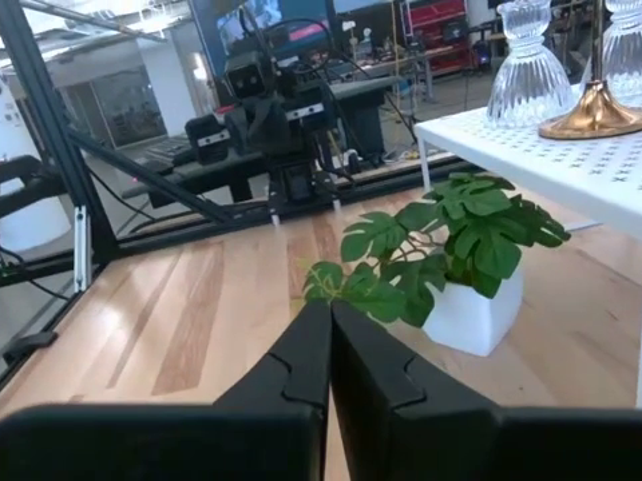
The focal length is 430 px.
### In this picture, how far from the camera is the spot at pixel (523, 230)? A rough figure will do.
0.28 m

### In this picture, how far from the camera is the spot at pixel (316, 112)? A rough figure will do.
0.56 m

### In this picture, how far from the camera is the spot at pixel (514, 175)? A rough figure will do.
0.28 m

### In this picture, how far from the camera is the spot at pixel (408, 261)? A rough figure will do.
0.34 m

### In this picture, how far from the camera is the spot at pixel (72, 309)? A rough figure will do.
0.60 m

